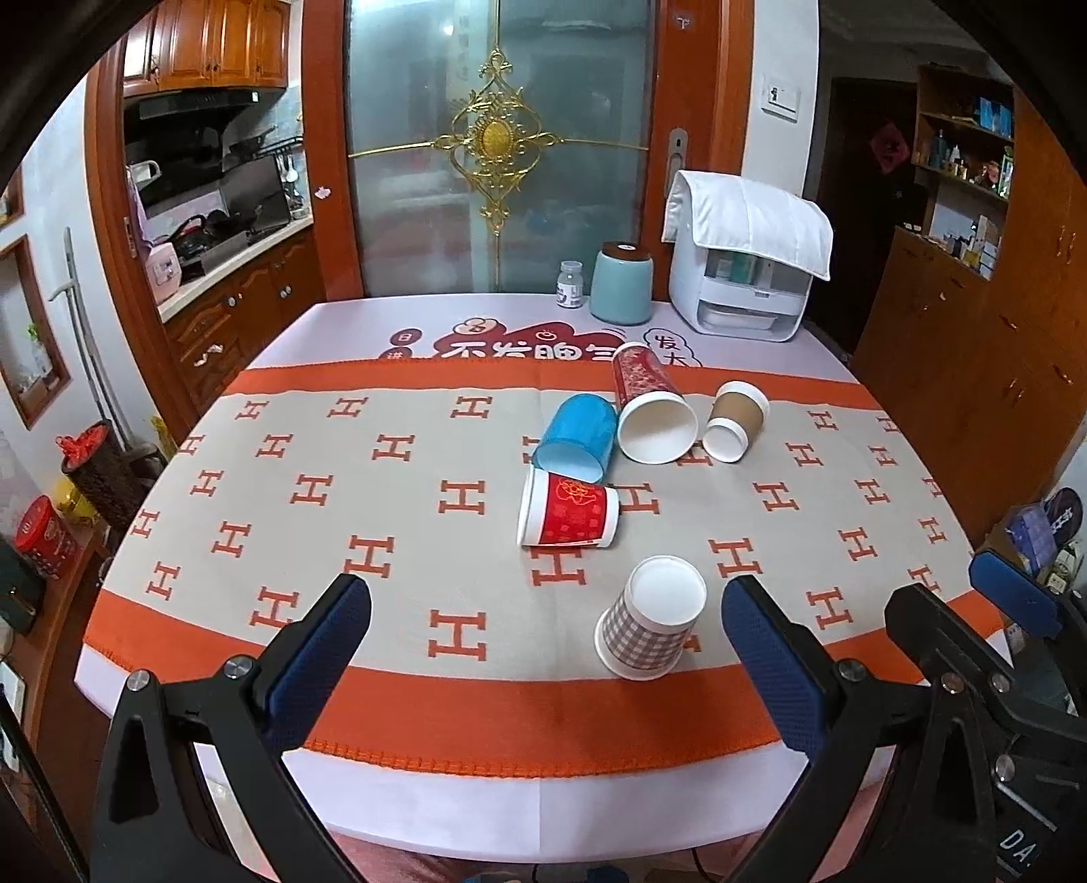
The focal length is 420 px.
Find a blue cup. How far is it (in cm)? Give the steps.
Position in the image: (575, 445)
Opposite edges: (548, 426), (612, 445)
Span in the image = sqrt((612 - 548)**2 + (445 - 426)**2) = 67 px
Actual span ~ 6.7 cm
Distance from the camera = focal length * actual span / span in the image = 420 * 6.7 / 67 = 42.0 cm
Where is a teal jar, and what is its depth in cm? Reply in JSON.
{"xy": [620, 295], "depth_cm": 67.8}
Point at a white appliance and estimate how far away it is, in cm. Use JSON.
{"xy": [753, 243], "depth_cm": 55.3}
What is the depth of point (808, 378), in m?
0.63
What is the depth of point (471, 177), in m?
0.68
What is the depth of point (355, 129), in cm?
57.9
